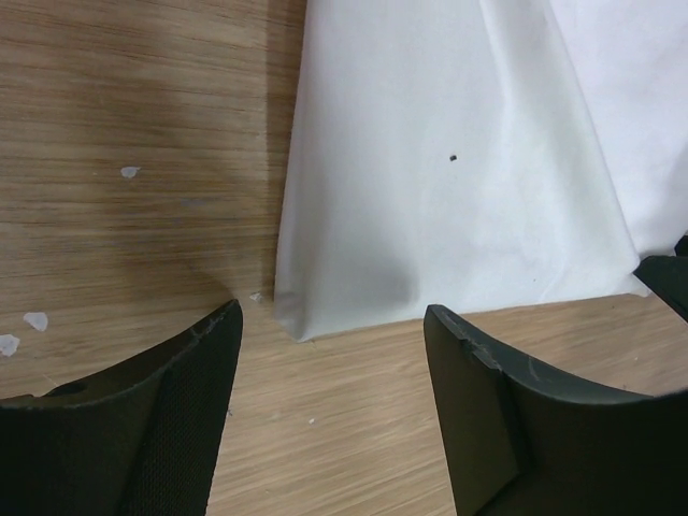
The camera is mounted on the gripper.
The actual distance between the spot at pixel 123,55 and the spot at pixel 214,328 is close to 7.4 cm.
Out of the spot at pixel 214,328 and the spot at pixel 671,206, the one further from the camera is the spot at pixel 671,206.
As the crow flies, the spot at pixel 263,450 to the spot at pixel 671,206 is 23.4 cm.
